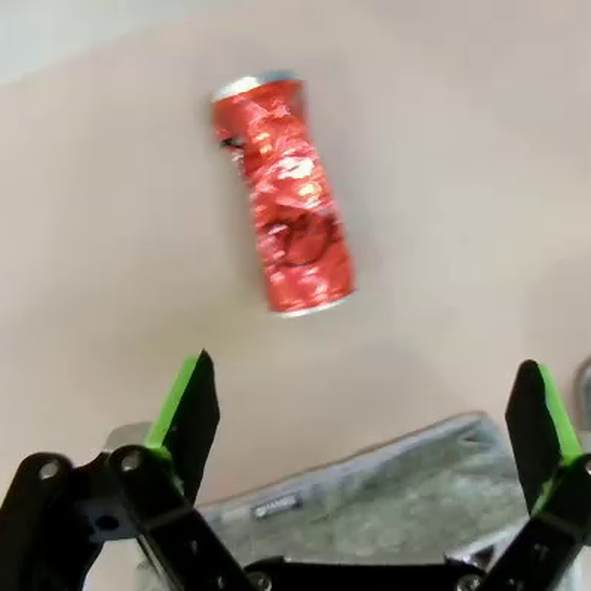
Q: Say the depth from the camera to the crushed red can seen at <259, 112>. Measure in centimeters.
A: Maybe 27.2cm.
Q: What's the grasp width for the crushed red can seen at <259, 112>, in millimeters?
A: About 42mm, judging by the image.
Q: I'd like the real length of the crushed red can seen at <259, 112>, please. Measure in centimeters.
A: That's around 13.0cm.
